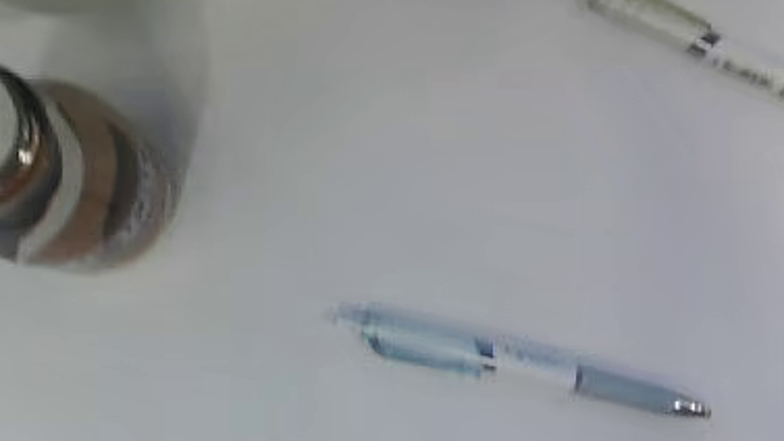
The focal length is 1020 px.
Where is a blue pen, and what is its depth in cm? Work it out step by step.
Location: (525, 367)
Edges: (334, 320), (710, 409)
Size in the image = sqrt((710 - 334)**2 + (409 - 320)**2) = 386 px
Actual size ~ 15.0 cm
Distance from the camera = focal length * actual size / size in the image = 1020 * 15.0 / 386 = 39.6 cm
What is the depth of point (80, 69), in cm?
38.2
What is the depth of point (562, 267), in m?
0.398
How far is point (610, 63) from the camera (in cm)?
40.6
